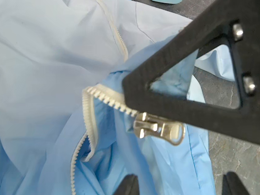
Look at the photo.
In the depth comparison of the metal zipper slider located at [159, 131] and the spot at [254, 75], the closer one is the spot at [254, 75].
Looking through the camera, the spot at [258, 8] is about 6.5 cm away.
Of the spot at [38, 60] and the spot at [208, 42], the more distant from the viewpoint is the spot at [38, 60].
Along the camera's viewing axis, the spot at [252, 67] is 7.0 cm out.
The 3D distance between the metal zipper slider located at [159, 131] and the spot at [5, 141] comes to 33.8 cm.
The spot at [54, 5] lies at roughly 34.9 cm from the camera.
